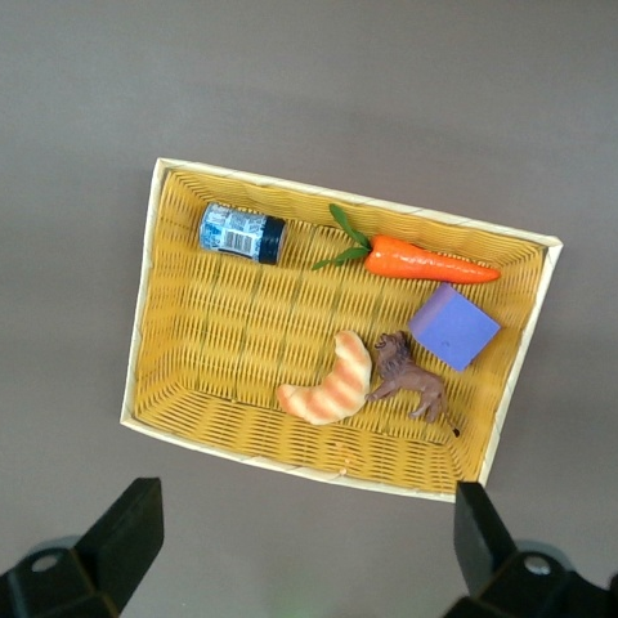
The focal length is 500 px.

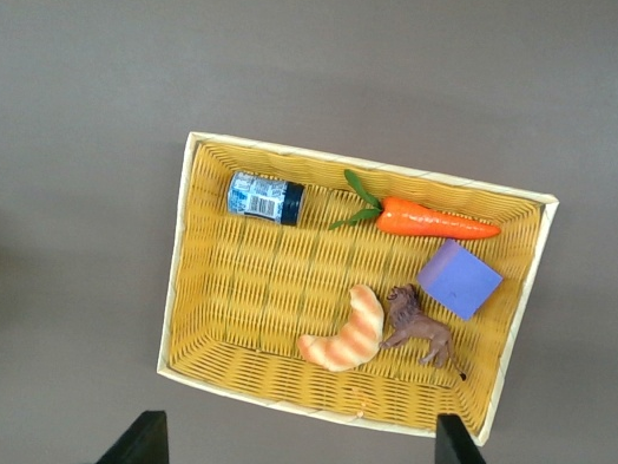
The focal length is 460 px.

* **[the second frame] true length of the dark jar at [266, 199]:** 0.07 metres.
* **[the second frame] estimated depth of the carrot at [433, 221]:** 0.45 metres.
